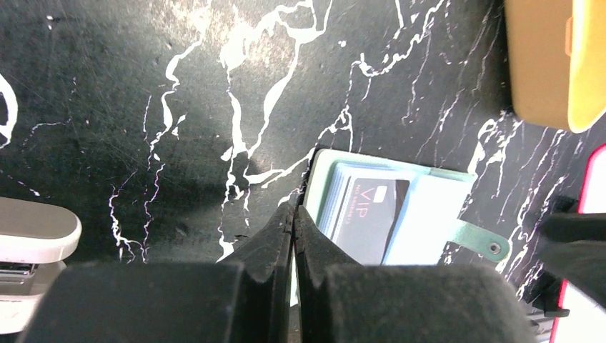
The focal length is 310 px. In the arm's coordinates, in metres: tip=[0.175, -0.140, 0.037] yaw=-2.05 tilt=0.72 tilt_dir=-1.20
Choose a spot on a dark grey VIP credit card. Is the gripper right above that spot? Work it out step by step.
Dark grey VIP credit card: at (375, 196)
Where the gripper would land: (269, 192)
Offset right in the image ≈ 0.065 m
Offset up in the image ≈ -0.012 m
Image right, in the arm's axes = (cos(yaw), sin(yaw)) = (cos(-2.05), sin(-2.05)) = (-0.461, -0.887)
Image up, in the arm's axes = (-sin(yaw), cos(yaw)) = (0.887, -0.461)
Move = offset right * image right + offset up * image up = 0.065 * (-0.461, -0.887) + (-0.012) * (0.887, -0.461) = (-0.041, -0.052) m
Target = tip + move = (0.175, -0.140) + (-0.041, -0.052) = (0.134, -0.192) m
Distance to move = sqrt((-0.041)^2 + (-0.052)^2) = 0.066 m
Lined up (within 0.02 m)? 0.066 >= 0.02, so no
